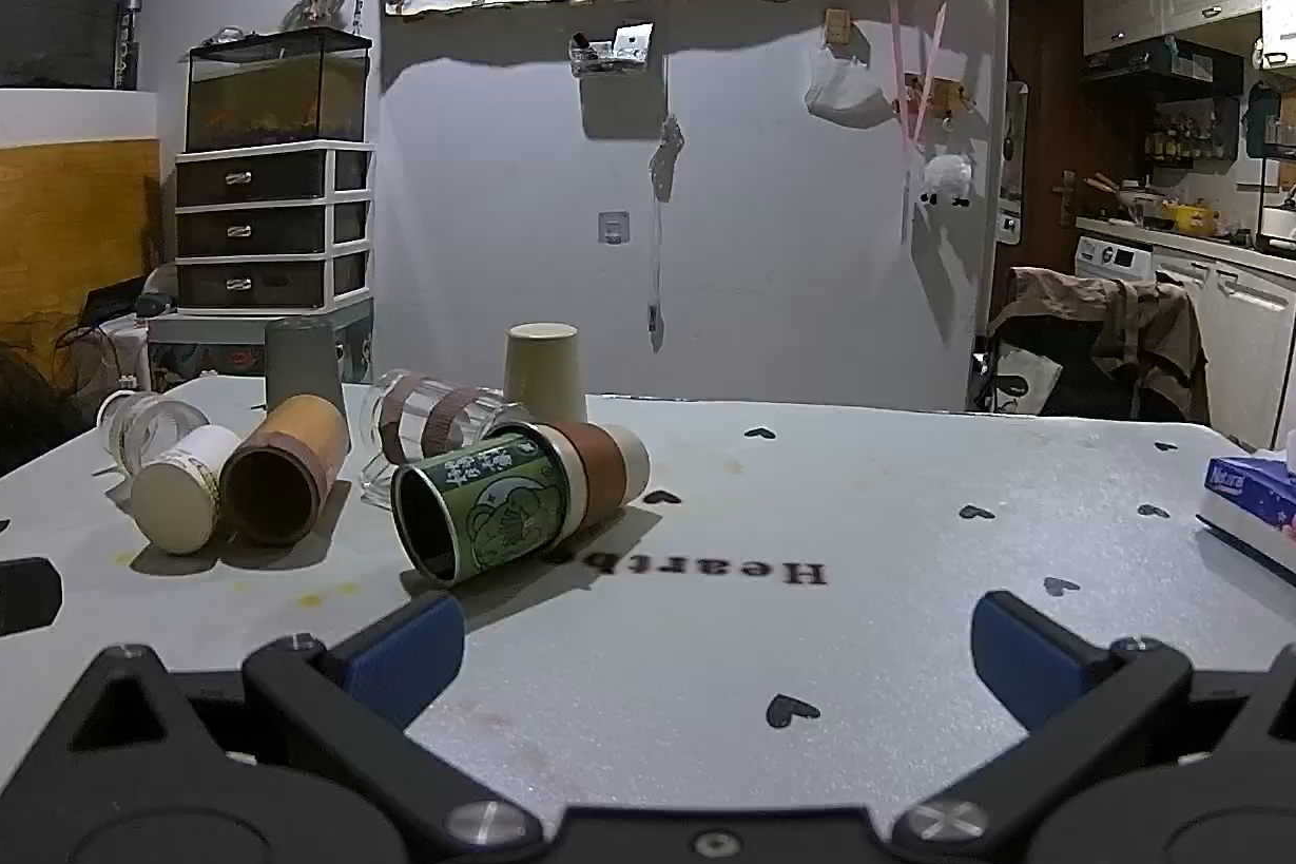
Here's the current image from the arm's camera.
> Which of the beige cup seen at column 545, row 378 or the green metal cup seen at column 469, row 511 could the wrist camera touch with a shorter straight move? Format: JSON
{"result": "the green metal cup"}
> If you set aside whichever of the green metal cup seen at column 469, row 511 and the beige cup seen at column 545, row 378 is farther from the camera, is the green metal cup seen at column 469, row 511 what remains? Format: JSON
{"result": "yes"}
